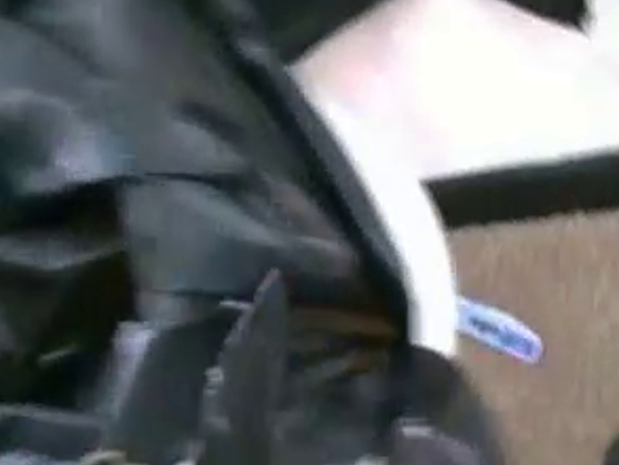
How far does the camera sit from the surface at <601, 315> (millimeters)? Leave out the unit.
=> 529
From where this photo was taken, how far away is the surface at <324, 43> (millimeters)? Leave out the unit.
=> 524
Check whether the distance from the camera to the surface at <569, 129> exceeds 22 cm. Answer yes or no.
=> yes
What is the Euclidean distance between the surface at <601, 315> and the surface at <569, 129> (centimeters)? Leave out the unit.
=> 11.6
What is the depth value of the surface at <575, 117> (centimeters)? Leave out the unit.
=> 52.6
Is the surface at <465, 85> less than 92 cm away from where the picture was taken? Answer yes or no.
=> yes
